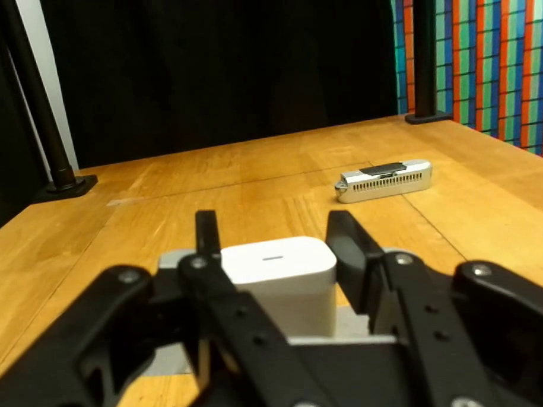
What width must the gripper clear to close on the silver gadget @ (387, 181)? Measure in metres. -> About 0.030 metres.
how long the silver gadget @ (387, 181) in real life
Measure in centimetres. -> About 9.0 centimetres.
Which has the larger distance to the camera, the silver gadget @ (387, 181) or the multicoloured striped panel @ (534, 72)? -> The multicoloured striped panel.
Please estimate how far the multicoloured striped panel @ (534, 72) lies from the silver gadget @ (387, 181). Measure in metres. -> About 0.646 metres.
